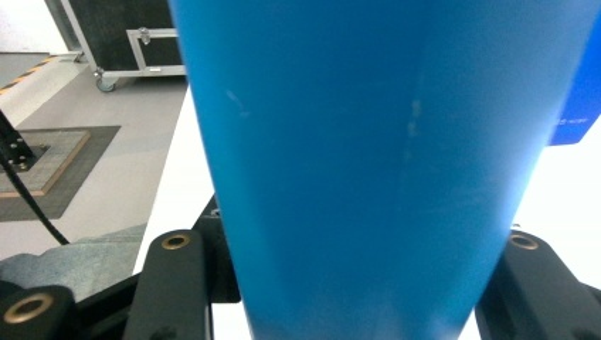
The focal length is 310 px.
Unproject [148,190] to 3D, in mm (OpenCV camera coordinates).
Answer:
(-587, 81, 1186)

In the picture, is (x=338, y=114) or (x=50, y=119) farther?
(x=50, y=119)

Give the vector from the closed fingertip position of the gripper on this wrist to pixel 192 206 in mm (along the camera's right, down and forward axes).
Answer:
(-89, 21, 117)

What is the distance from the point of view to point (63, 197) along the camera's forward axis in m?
1.153

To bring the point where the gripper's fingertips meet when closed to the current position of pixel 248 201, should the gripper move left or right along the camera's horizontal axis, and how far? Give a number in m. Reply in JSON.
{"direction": "left", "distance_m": 0.017}

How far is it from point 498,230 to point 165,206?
8.80 inches

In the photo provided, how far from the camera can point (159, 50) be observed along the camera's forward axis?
165.6 centimetres

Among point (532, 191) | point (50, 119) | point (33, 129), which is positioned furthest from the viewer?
point (50, 119)

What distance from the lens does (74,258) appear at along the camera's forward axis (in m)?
0.296

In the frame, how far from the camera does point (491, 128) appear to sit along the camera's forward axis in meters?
0.040

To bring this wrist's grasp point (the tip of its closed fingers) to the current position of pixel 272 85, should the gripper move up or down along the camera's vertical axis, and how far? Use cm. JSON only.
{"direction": "up", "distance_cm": 1.7}

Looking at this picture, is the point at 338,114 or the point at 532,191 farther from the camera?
the point at 532,191

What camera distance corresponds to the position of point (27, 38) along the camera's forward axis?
84.70 inches

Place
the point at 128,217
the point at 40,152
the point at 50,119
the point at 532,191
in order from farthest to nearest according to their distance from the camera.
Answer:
the point at 50,119
the point at 40,152
the point at 128,217
the point at 532,191

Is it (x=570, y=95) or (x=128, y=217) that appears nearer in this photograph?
(x=570, y=95)

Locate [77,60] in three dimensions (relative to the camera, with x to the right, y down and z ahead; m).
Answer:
(-1.613, -0.793, 2.212)

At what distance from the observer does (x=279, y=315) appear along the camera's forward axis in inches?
2.47

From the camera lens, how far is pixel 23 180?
1177 mm

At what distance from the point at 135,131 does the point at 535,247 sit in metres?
1.678

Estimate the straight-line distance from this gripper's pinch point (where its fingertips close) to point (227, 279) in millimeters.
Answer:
48

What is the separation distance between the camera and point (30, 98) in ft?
5.726

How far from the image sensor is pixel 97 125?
5.053ft

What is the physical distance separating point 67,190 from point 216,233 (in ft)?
4.615

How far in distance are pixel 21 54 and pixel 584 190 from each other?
10.213 feet

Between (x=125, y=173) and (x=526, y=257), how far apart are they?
1.419 metres

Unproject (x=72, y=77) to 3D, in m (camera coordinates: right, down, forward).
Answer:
(-1.469, -0.599, 1.977)

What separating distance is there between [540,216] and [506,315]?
0.677ft
